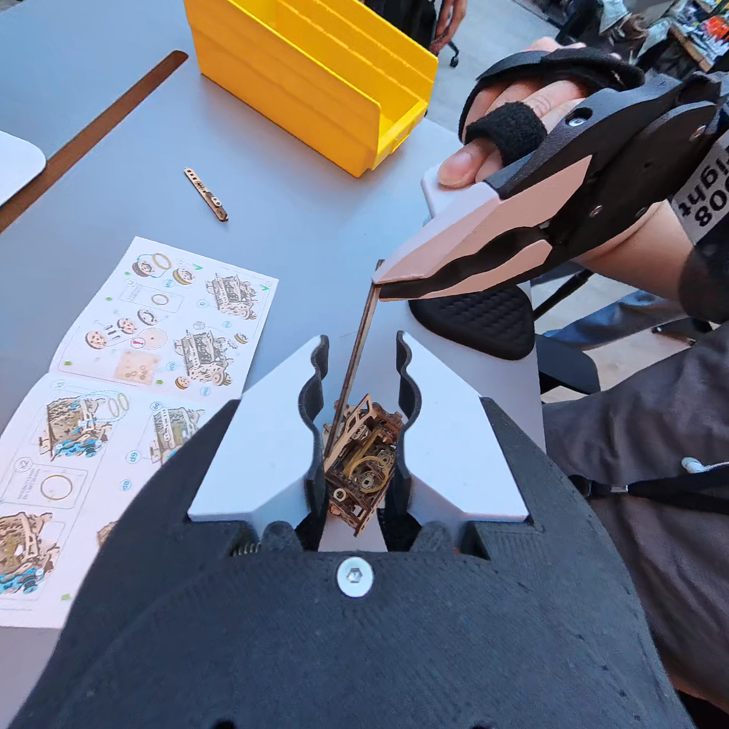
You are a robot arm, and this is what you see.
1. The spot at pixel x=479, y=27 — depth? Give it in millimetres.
Estimated at 3134 millimetres.
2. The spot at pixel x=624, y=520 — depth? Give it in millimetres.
Estimated at 314 millimetres.
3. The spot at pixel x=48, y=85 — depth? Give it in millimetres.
Estimated at 344 millimetres.
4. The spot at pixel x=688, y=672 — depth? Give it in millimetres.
Estimated at 272 millimetres.
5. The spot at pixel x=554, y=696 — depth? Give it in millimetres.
Estimated at 39 millimetres.
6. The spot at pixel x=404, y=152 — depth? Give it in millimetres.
Estimated at 513 millimetres.
